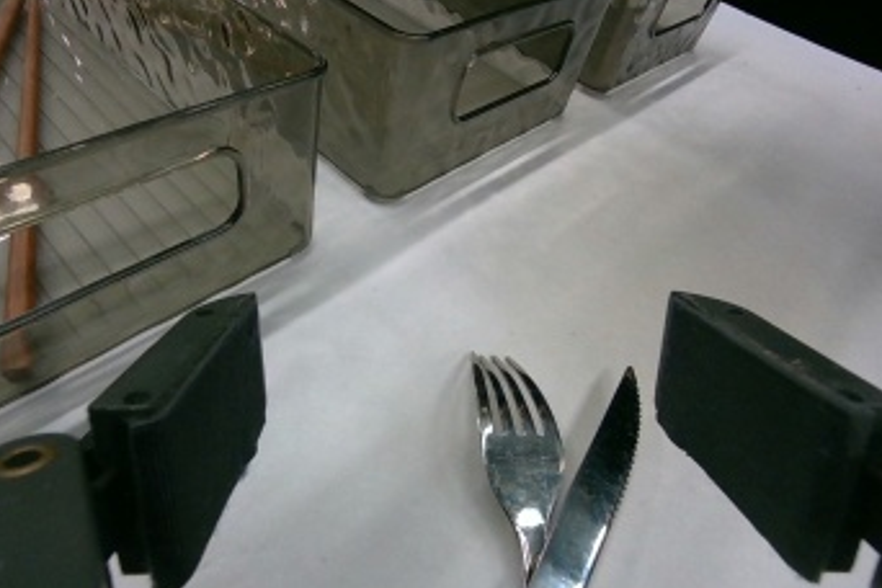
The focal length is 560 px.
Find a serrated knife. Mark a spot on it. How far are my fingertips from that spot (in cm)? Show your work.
Where the fingertips would meet: at (465, 323), depth ≈ 11.4 cm
Serrated knife: at (586, 486), depth ≈ 16.5 cm
Ahead = object depth - fingertip depth = 16.5 - 11.4 = 5.1 cm
Right of the fingertips ≈ 4.1 cm
Down from the fingertips ≈ 5.2 cm
Straight-line distance = √(ahead² + right² + down²) = √(5.1² + 4.1² + 5.2²) = 8.4 cm
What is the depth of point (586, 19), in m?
0.271
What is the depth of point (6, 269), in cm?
18.8
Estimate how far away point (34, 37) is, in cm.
27.7
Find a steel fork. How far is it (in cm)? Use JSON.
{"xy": [517, 442], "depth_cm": 16.4}
